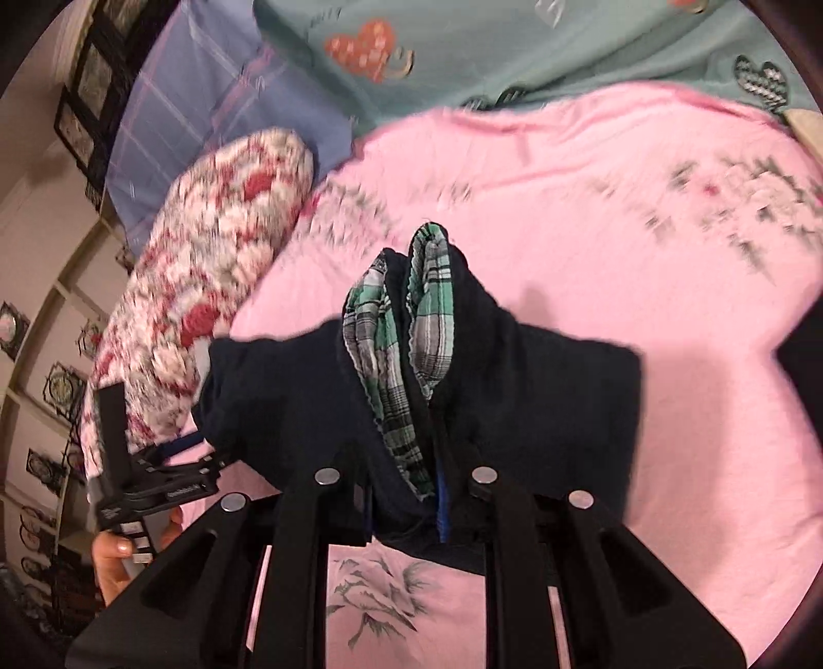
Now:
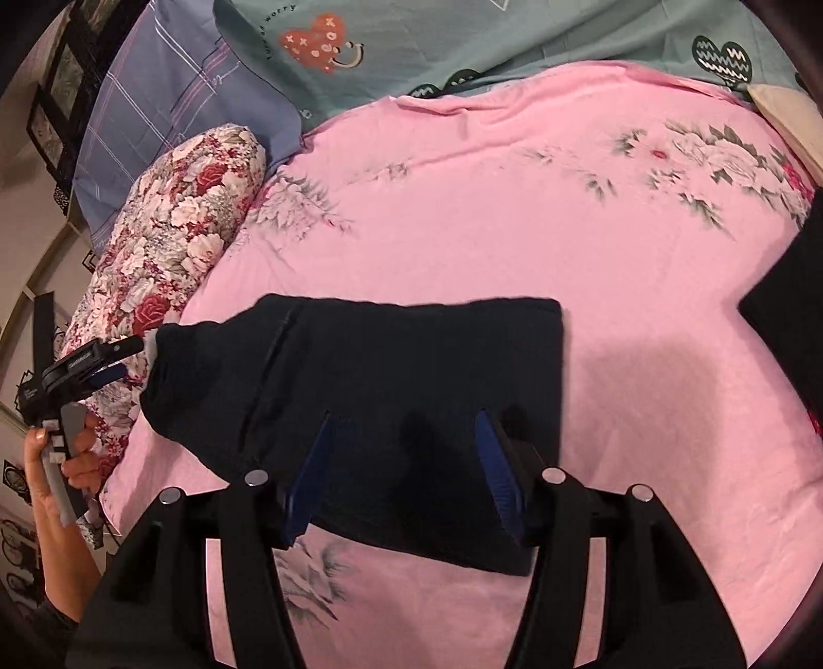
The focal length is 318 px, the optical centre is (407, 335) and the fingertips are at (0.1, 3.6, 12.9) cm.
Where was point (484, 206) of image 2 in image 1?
[553, 238]
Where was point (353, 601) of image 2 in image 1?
[434, 615]
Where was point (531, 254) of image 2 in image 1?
[597, 293]
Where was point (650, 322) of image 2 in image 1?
[697, 366]
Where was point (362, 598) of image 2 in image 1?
[443, 612]
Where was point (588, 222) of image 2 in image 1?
[647, 262]
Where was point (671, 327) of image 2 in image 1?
[715, 372]
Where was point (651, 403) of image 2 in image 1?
[695, 442]
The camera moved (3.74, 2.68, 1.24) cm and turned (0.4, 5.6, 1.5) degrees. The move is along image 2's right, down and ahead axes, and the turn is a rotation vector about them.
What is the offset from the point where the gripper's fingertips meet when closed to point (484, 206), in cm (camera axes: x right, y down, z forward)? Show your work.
Same point in image 1: (553, 238)
Lens distortion: noticeable, but triangulation still works here
Corrected for the turn = (553, 238) rotated by (-0.4, -5.6, -1.5) degrees = (514, 241)
Disparity in y = 241 - 206 = 35 px
Pixels from centre = 241 - 335 = -94 px
Depth = (focal length · move down - pixels from centre · move ahead) / disparity = (318 · 2.68 - (-94) · 1.24) / 35 = (852.24 - (-116.56)) / 35 = 968.8 / 35 = 27.7 cm
Right of the camera ≈ 7.3 cm
Down from the camera ≈ -12.2 cm
From the fingertips = (right, down, depth) - fingertips = (7.3, -12.2, 27.7) - (0.1, 3.6, 12.9) = (7.2, -15.8, 14.8) cm
Between the fingers? no
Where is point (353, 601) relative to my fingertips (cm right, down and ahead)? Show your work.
Same point in image 1: (434, 615)
Lens distortion: too large to triangulate
Depth ≈ 12.9 cm
Right of the camera ≈ -3.0 cm
Down from the camera ≈ 14.9 cm
From the fingertips = (right, down, depth) - fingertips = (-3.0, 14.9, 12.9) - (0.1, 3.6, 12.9) = (-3.1, 11.3, 0.0) cm
Between the fingers? no
